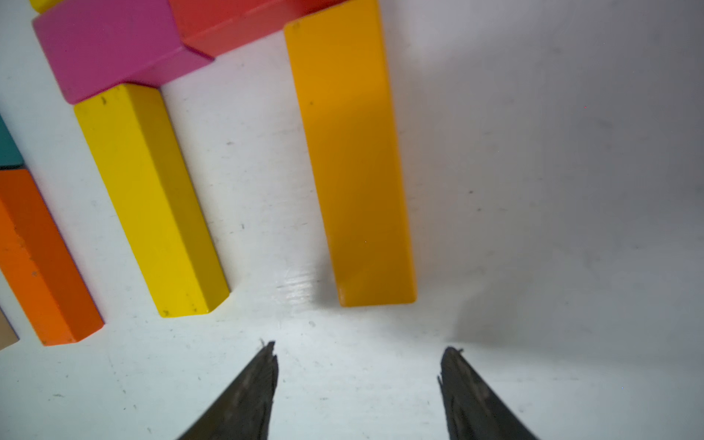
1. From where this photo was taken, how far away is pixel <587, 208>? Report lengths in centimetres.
8.8
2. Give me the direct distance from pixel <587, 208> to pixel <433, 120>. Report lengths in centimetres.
6.1
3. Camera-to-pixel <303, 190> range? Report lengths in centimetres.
10.3
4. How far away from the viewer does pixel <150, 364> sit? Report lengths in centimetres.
14.8
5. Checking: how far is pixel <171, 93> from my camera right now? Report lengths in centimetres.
10.5
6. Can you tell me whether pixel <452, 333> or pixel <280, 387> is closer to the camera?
pixel <452, 333>
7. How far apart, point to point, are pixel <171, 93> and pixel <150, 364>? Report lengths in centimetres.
14.5
